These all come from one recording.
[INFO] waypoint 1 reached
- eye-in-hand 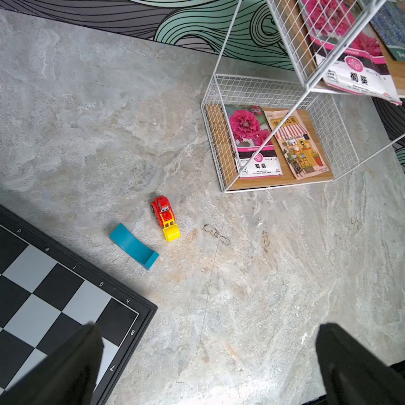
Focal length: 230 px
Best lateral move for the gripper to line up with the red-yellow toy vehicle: left.
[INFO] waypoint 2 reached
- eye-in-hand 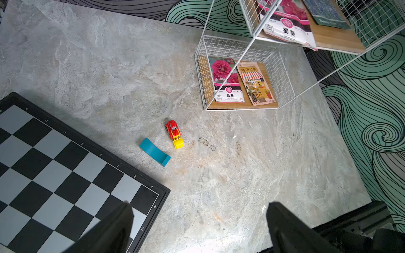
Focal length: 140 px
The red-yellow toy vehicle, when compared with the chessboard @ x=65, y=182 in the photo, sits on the right.
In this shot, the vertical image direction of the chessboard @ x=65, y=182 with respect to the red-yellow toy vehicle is down.
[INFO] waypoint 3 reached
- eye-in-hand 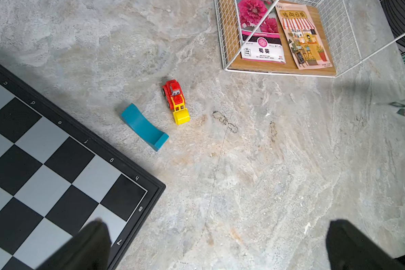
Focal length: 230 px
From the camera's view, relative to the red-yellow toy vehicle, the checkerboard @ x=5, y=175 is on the left.
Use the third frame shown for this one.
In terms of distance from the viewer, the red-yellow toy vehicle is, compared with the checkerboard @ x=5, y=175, farther.
